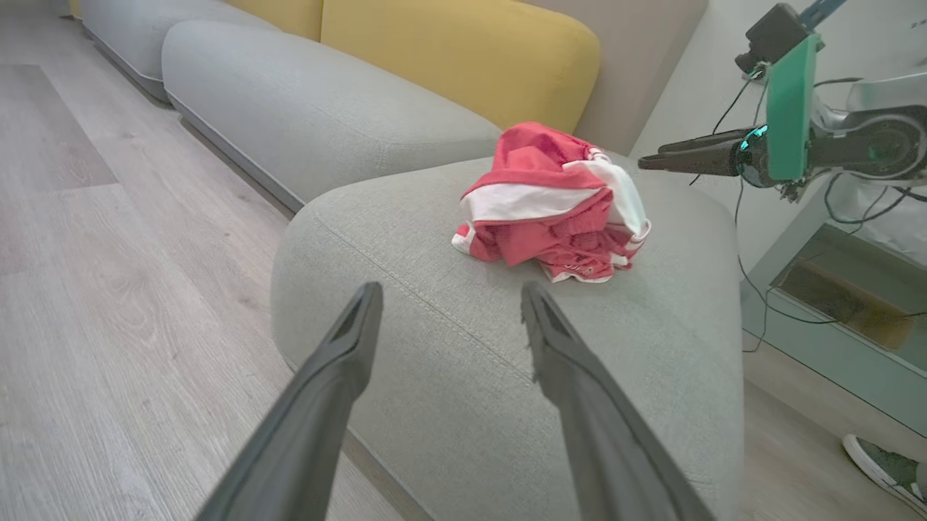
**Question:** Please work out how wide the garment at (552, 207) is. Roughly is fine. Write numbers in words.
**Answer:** One hundred seventy-seven millimetres

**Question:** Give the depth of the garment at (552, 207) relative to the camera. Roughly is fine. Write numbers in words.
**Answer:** Three hundred seventeen millimetres

